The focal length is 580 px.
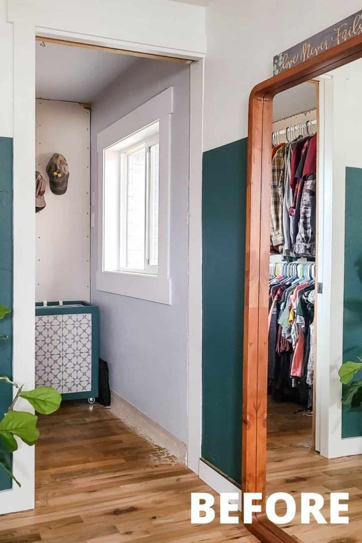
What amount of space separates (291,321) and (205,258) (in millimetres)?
785

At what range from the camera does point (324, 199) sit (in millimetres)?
1979

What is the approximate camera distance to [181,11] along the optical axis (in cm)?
284

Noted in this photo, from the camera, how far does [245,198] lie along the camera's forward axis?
252 cm

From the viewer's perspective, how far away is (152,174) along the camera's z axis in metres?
4.03

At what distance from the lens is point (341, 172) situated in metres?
1.92

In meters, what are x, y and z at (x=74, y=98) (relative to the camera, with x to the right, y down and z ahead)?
(-0.86, -1.39, 4.64)

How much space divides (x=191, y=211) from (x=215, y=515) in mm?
1473

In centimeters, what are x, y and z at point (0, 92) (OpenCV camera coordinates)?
(-77, -76, 247)

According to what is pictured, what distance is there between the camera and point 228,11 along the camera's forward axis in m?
2.68

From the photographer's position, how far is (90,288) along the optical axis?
481cm

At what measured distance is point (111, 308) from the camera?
4.32m

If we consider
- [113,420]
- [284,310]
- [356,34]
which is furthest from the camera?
[113,420]

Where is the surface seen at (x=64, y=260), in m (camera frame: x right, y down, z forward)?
(-0.96, -0.09, 4.75)

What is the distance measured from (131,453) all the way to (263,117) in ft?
6.58

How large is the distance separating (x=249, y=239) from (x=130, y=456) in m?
1.55

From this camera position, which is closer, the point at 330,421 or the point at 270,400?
the point at 330,421

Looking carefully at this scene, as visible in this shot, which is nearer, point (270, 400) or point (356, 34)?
point (356, 34)

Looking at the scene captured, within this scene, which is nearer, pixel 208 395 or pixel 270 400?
pixel 270 400

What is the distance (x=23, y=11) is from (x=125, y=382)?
2464 mm

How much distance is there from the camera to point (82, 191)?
4.80 metres

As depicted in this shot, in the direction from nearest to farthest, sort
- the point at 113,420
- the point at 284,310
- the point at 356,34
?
the point at 356,34 < the point at 284,310 < the point at 113,420

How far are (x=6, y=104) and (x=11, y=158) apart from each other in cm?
23
